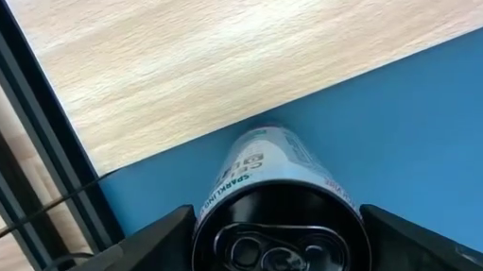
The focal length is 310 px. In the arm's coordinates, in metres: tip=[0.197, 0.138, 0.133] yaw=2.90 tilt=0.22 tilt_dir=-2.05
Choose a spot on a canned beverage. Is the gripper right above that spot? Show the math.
Canned beverage: pixel (281, 248)
Spot straight below the gripper: (277, 221)
Error right in the image ≈ -0.002 m
Error up in the image ≈ -0.001 m
Image right, in the arm's axes = (cos(yaw), sin(yaw)) = (cos(2.90), sin(2.90)) = (-0.971, 0.239)
Image up, in the arm's axes = (-sin(yaw), cos(yaw)) = (-0.239, -0.971)
Move = error right × image right + error up × image up = -0.002 × (-0.971, 0.239) + (-0.001) × (-0.239, -0.971) = (0.002, 0.000) m
Target = tip + move = (0.197, 0.138) + (0.002, 0.000) = (0.199, 0.138) m
Length of the move = √(0.002² + 0.000²) = 0.002 m
Lined up (within 0.02 m)? 0.002 < 0.02, so yes
